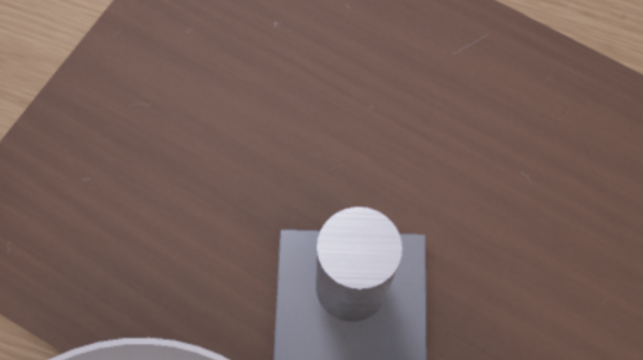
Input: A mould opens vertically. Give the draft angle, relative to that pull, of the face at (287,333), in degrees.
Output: 90
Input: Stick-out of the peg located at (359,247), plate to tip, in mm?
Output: 61
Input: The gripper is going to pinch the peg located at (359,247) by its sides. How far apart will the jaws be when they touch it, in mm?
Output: 33
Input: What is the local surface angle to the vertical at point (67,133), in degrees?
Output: 90
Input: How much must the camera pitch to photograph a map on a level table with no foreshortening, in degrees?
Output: 22
